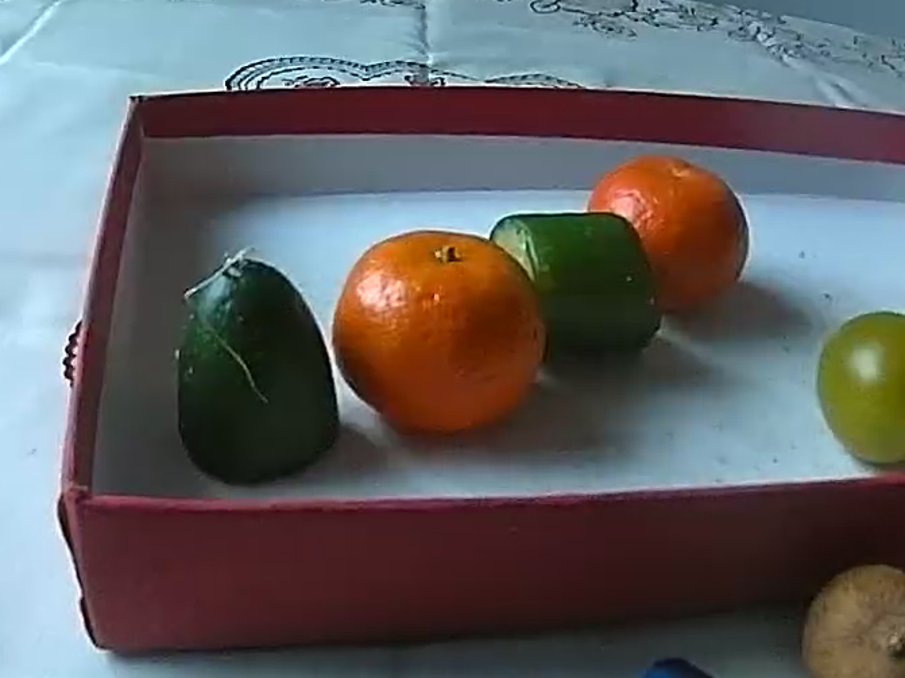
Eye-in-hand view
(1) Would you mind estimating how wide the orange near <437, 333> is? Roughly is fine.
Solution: 4 centimeters
